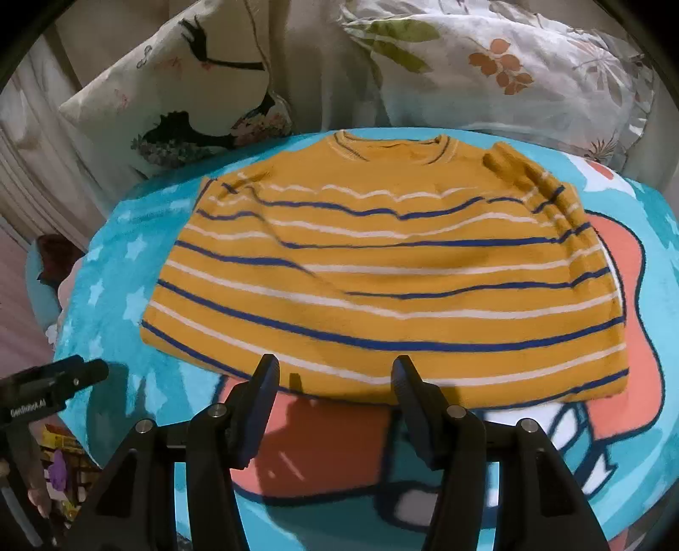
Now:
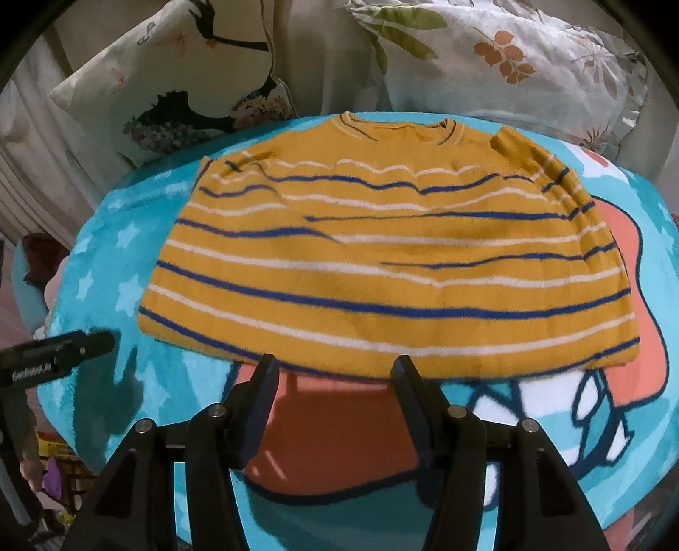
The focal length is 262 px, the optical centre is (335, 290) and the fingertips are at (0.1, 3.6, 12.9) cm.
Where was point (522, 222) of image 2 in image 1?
[504, 249]
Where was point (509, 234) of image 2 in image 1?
[488, 261]
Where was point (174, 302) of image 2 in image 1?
[170, 318]
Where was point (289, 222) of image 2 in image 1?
[269, 252]
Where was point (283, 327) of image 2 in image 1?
[262, 349]
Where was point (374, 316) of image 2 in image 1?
[336, 345]
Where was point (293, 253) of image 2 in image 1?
[271, 281]
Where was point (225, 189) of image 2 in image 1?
[220, 211]
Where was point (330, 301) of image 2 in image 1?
[299, 329]
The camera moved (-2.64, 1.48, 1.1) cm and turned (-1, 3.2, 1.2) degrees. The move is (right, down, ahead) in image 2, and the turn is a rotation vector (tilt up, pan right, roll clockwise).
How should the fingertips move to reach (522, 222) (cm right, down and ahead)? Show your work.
In image 1: (504, 249)
Lens distortion: too large to triangulate
Depth ≈ 14.9 cm
Right of the camera ≈ 13.5 cm
Down from the camera ≈ -4.9 cm
Offset = (right, down, depth) - fingertips = (13.5, -4.9, 14.9) - (0.1, 3.6, 12.9) = (13.4, -8.5, 2.0) cm
Between the fingers? no
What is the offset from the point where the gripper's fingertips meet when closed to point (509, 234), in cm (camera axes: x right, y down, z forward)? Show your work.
In image 1: (488, 261)
Lens distortion: too large to triangulate
Depth ≈ 15.0 cm
Right of the camera ≈ 12.1 cm
Down from the camera ≈ -3.9 cm
Offset = (right, down, depth) - fingertips = (12.1, -3.9, 15.0) - (0.1, 3.6, 12.9) = (12.0, -7.5, 2.1) cm
Between the fingers? no
